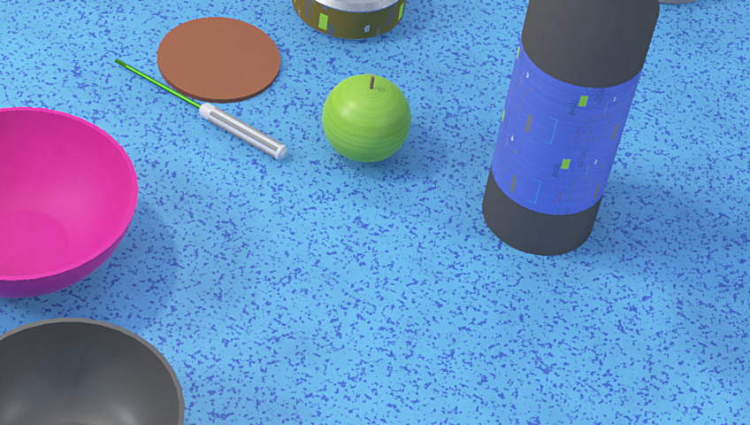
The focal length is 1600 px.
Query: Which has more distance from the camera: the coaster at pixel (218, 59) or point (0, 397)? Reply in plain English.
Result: The coaster at pixel (218, 59) is further.
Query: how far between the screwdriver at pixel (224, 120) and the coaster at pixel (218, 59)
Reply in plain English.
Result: Just about 69 millimeters.
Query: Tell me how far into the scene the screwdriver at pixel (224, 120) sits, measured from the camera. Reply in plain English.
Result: 1089 millimeters, roughly.
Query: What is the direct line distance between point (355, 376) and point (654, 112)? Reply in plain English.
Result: Somewhere around 334 millimeters.
